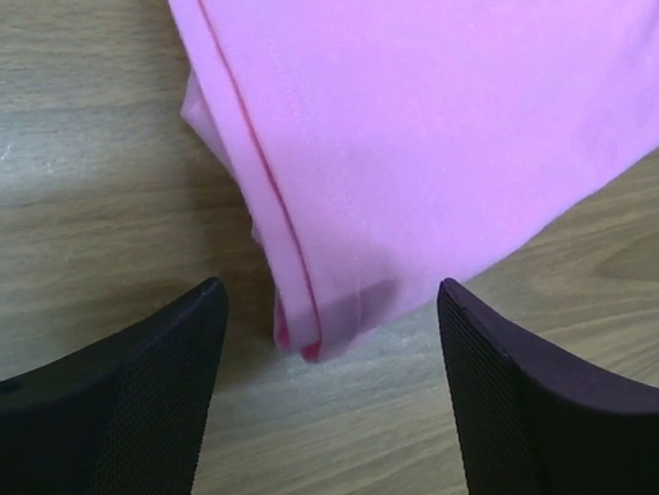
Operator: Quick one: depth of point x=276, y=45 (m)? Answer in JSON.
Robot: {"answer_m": 0.160}
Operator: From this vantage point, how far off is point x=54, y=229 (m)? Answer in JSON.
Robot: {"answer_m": 0.152}
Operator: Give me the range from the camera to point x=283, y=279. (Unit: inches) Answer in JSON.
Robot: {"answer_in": 6.3}
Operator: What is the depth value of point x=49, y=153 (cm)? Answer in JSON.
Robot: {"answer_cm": 14.9}
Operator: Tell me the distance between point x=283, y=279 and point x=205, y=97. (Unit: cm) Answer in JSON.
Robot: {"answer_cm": 5.7}
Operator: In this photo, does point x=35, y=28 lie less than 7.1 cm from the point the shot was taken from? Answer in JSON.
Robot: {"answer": false}
